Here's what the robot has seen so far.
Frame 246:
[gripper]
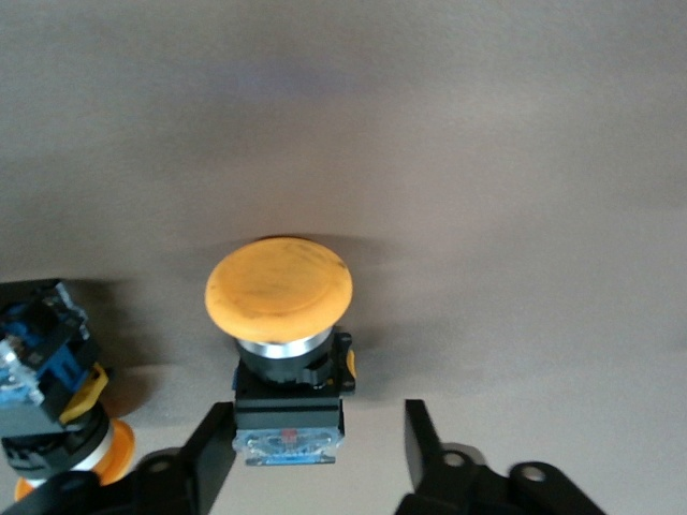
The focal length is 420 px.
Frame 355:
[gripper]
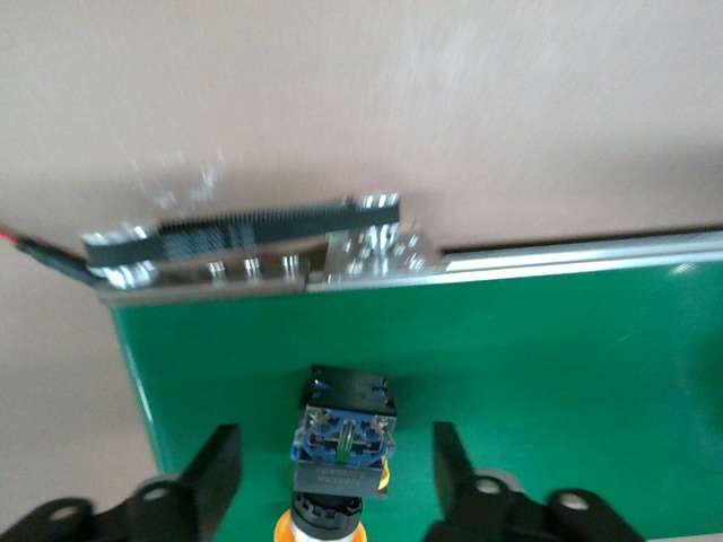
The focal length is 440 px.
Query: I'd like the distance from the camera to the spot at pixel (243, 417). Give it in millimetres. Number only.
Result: 187
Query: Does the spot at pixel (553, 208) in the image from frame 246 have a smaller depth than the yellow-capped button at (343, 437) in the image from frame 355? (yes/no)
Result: Yes.
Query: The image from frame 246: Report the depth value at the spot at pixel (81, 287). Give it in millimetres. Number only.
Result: 133
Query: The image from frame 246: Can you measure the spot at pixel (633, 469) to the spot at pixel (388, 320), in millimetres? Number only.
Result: 186
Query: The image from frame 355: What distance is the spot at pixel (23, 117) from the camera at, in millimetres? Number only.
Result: 204
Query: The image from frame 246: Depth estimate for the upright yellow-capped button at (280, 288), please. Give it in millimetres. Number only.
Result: 107
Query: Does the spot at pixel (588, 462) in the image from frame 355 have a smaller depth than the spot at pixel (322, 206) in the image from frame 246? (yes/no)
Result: No.
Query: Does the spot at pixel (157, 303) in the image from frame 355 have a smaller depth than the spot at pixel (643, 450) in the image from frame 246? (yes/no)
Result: Yes.
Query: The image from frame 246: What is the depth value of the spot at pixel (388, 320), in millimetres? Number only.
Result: 149
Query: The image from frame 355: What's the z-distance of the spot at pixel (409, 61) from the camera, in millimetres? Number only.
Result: 204
